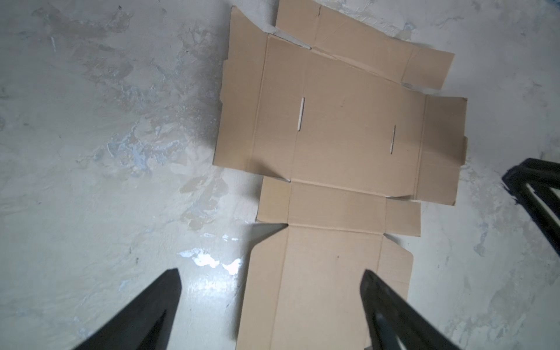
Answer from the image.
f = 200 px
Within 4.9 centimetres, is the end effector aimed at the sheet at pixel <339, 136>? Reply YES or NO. NO
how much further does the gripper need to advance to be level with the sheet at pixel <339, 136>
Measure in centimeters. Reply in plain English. Around 18.4 centimetres forward.
